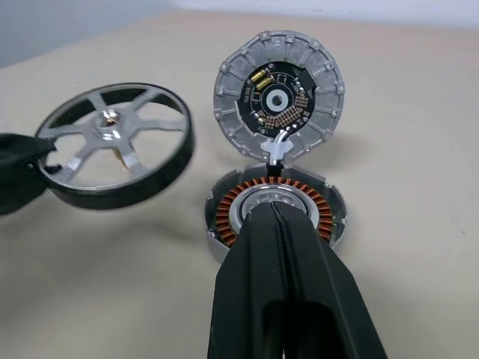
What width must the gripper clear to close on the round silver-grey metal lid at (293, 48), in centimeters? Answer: 9.0 cm
